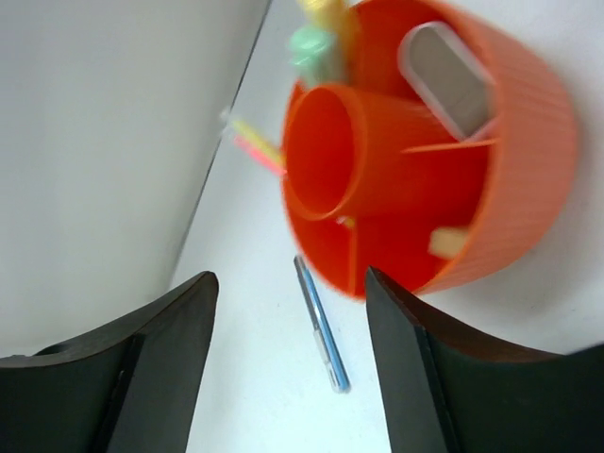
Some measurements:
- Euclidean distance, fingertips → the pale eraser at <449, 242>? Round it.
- around 8 centimetres
